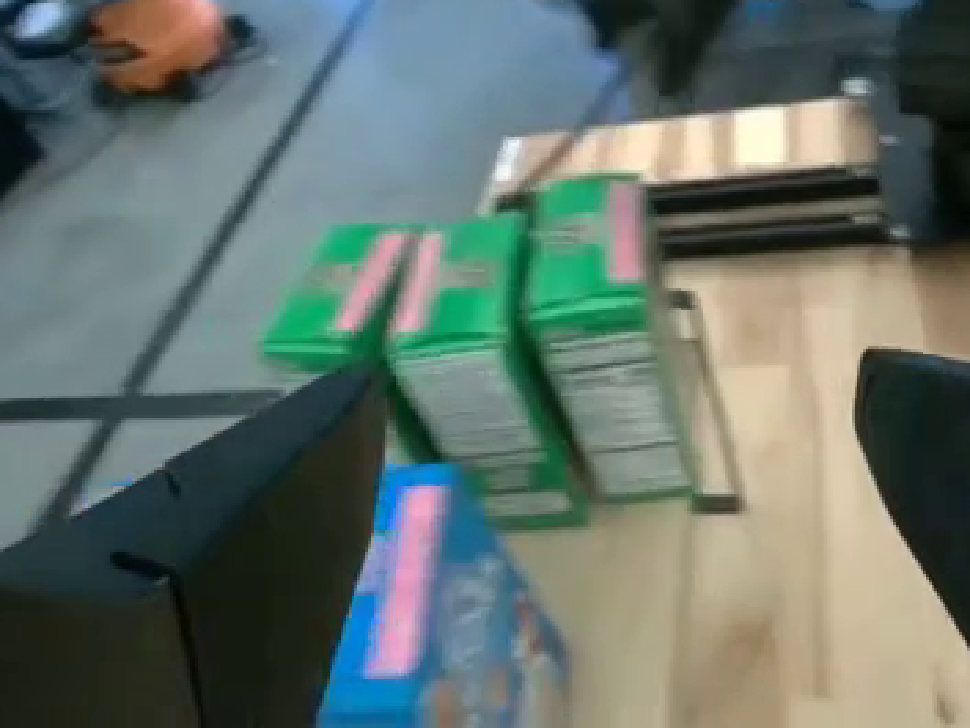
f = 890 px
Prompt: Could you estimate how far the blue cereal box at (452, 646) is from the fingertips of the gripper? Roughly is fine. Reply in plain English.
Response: I'd put it at 169mm.

